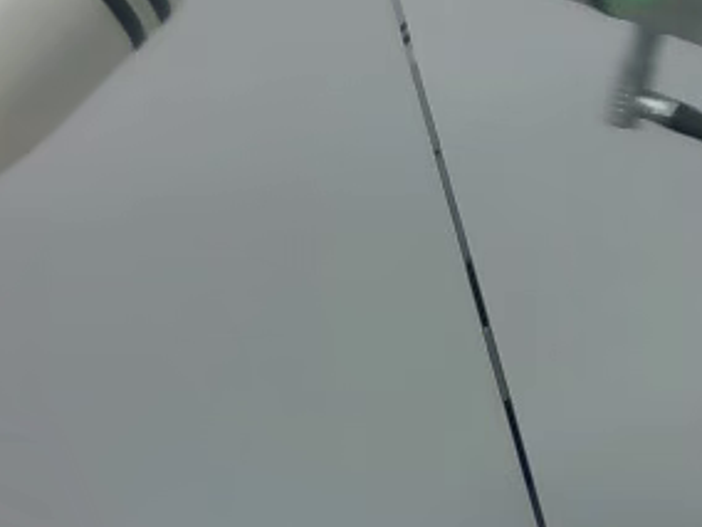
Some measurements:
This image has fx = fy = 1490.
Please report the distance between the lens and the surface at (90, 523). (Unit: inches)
32.5 in or so.
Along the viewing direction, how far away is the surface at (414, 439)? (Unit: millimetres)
Close to 837 mm.
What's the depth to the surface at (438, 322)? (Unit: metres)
About 0.828 m from the camera.
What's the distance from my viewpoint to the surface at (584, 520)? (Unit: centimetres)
Maybe 85.3 cm.
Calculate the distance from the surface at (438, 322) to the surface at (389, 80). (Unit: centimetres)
Best guess: 13.5 cm.
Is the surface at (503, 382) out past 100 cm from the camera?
No.
